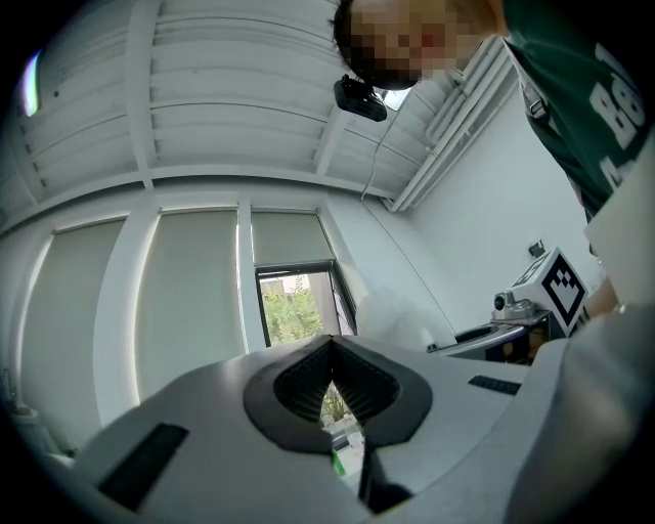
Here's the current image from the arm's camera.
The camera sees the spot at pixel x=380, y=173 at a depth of 1.76 metres.
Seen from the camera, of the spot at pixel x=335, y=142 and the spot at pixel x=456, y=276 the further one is the spot at pixel x=456, y=276.
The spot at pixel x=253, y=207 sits 1.32 metres from the camera.
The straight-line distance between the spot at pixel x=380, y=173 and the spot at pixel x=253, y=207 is 1.56 metres.
